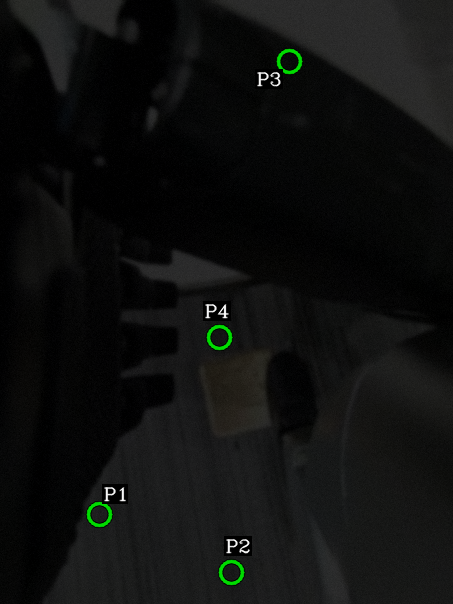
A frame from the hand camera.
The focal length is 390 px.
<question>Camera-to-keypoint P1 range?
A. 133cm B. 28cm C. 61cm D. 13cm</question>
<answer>C</answer>
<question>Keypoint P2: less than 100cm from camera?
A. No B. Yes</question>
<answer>B</answer>
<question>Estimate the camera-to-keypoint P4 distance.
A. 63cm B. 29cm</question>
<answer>A</answer>
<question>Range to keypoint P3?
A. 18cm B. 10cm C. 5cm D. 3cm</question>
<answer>C</answer>
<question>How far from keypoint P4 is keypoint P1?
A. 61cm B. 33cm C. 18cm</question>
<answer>B</answer>
